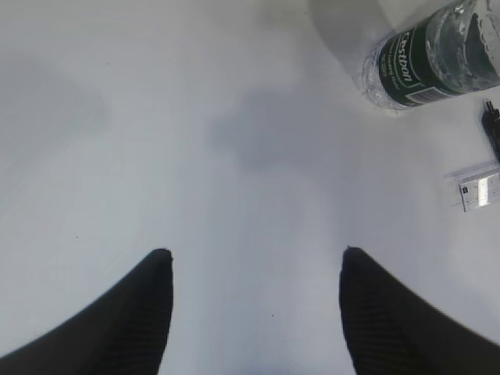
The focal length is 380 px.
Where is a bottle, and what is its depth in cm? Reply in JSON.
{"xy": [445, 58], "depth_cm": 23.7}
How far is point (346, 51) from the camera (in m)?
0.33
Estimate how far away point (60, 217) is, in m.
0.27
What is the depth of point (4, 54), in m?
0.27
